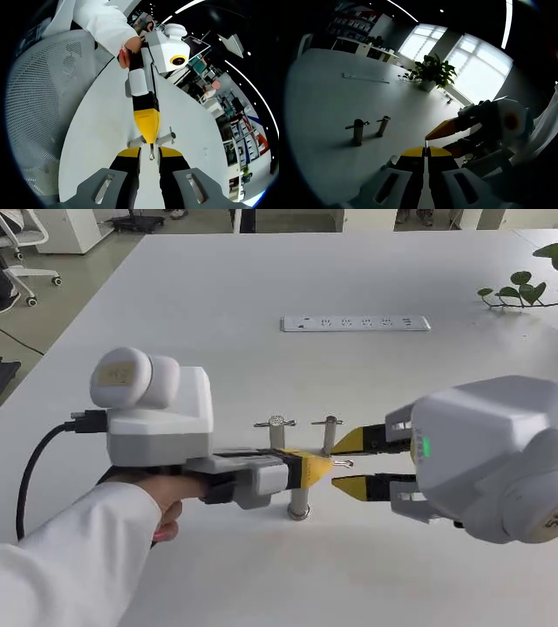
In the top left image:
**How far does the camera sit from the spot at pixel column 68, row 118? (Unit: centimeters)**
approximately 17.8cm

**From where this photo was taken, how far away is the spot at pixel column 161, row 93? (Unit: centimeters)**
approximately 44.1cm

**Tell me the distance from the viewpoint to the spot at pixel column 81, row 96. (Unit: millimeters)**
approximately 227mm

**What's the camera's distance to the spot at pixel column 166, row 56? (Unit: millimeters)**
approximately 123mm

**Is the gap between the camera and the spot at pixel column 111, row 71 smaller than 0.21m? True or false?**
false

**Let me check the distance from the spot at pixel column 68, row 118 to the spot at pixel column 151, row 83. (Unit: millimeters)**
approximately 226mm

